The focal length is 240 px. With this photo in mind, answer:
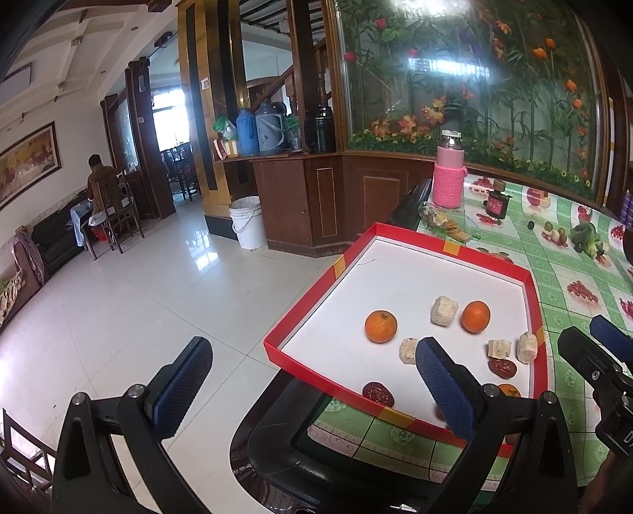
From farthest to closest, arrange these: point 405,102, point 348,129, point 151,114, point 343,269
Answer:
point 151,114 → point 348,129 → point 405,102 → point 343,269

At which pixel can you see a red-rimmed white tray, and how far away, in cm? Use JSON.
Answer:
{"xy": [301, 316], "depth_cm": 23.7}

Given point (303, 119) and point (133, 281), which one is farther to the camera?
point (133, 281)

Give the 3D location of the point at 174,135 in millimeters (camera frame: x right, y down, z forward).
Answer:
(-2527, -2390, 3403)

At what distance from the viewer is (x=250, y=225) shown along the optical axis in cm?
183.1

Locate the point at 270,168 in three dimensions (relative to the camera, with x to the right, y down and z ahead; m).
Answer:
(-0.286, -0.646, 1.490)

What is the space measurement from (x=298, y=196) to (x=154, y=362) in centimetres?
131.5

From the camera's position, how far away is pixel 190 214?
2908mm

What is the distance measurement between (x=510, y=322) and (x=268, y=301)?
4.214 feet

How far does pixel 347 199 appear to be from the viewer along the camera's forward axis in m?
1.543

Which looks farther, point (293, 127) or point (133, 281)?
point (133, 281)

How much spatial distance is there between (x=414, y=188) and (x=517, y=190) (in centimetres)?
32.7

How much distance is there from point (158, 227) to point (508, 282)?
3392 mm

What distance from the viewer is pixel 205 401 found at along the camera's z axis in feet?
2.835

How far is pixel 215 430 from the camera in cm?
75.1

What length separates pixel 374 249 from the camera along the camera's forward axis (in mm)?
350

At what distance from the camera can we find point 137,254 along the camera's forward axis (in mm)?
2105

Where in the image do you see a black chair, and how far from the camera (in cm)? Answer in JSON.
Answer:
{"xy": [285, 447], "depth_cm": 14.5}

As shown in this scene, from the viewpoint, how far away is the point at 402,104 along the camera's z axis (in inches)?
43.08
